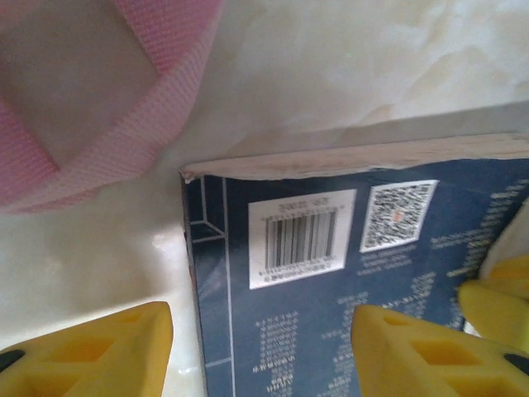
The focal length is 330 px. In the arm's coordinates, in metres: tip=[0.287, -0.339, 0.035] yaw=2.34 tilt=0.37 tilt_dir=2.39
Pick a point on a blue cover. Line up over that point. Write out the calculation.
Blue cover: at (276, 335)
Where the gripper would land: (250, 297)
Gap right in the picture: about 0.010 m
Gap up in the picture: about -0.019 m
Picture right, in the arm's axes = (cos(yaw), sin(yaw)) = (cos(2.34), sin(2.34)) = (-0.696, 0.718)
Picture up, in the arm's axes = (-sin(yaw), cos(yaw)) = (-0.718, -0.696)
Move = gap right * picture right + gap up * picture up = 0.010 * (-0.696, 0.718) + (-0.019) * (-0.718, -0.696) = (0.007, 0.020) m
Target = tip + move = (0.287, -0.339) + (0.007, 0.020) = (0.294, -0.319) m
Length of the move = sqrt(0.007^2 + 0.020^2) = 0.021 m
Lined up to begin with (within 0.02 m)? 0.021 >= 0.02, so no
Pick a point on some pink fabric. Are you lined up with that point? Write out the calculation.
Pink fabric: at (173, 29)
Where the gripper would land: (250, 297)
Gap right in the picture: about -0.015 m
Gap up in the picture: about 0.075 m
Picture right, in the arm's axes = (cos(yaw), sin(yaw)) = (cos(2.34), sin(2.34)) = (-0.696, 0.718)
Picture up, in the arm's axes = (-sin(yaw), cos(yaw)) = (-0.718, -0.696)
Move = gap right * picture right + gap up * picture up = -0.015 * (-0.696, 0.718) + 0.075 * (-0.718, -0.696) = (-0.043, -0.063) m
Target = tip + move = (0.287, -0.339) + (-0.043, -0.063) = (0.244, -0.402) m
Length of the move = sqrt((-0.043)^2 + (-0.063)^2) = 0.076 m
Lined up (within 0.02 m)? 0.076 >= 0.02, so no
